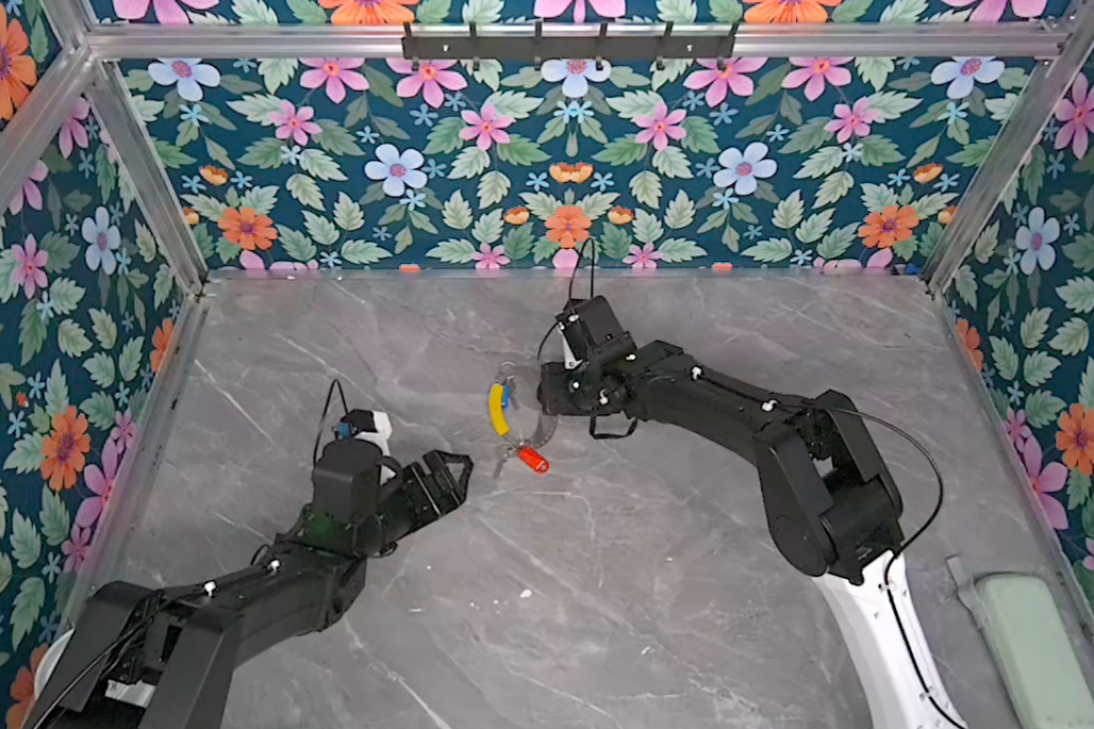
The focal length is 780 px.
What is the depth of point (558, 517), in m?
0.979
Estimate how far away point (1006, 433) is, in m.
1.105
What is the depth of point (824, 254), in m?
1.248
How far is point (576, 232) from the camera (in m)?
1.213
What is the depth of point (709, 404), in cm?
70.4
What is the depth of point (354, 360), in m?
1.130
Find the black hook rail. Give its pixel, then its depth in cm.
(603, 48), 93.4 cm
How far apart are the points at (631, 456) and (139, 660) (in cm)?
65.2
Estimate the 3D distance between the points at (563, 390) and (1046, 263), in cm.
66.0
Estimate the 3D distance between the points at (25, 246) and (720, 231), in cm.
93.2
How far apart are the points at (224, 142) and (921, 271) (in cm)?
108.0
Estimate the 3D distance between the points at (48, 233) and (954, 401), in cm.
119.2
